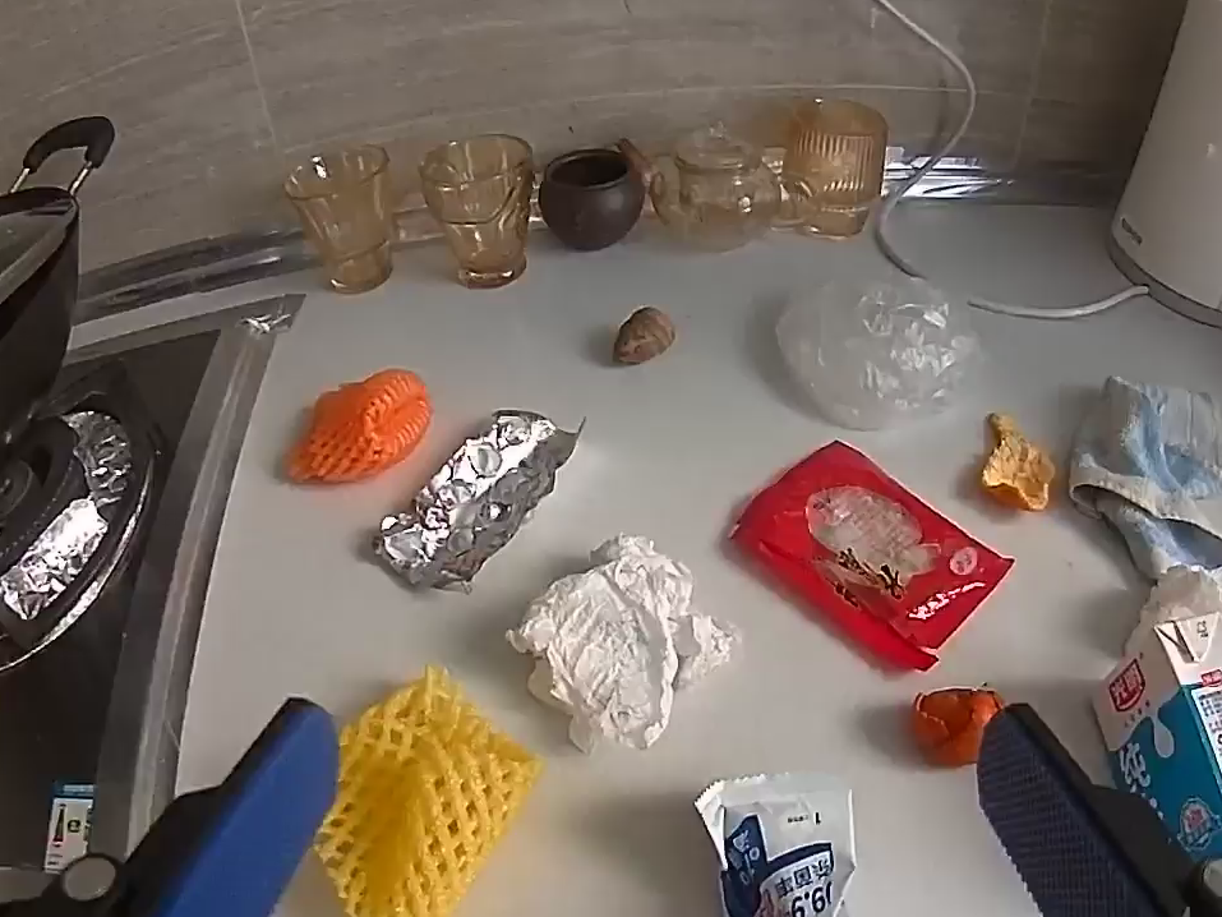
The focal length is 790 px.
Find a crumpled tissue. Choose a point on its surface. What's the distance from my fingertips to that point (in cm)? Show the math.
Where the fingertips would meet: pixel (655, 706), depth ≈ 13.1 cm
Crumpled tissue: pixel (618, 648), depth ≈ 31.1 cm
Ahead = object depth - fingertip depth = 31.1 - 13.1 = 18.0 cm
Right of the fingertips ≈ -1.5 cm
Down from the fingertips ≈ 2.4 cm
Straight-line distance = √(ahead² + right² + down²) = √(18.0² + (-1.5)² + 2.4²) = 18.2 cm
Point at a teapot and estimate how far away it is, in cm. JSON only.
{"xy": [718, 193], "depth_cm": 50.6}
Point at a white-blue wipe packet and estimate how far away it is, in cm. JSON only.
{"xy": [784, 909], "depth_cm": 23.0}
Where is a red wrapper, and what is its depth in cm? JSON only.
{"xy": [867, 557], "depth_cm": 35.7}
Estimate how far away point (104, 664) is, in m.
0.322
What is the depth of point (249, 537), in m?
0.383
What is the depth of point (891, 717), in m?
0.314
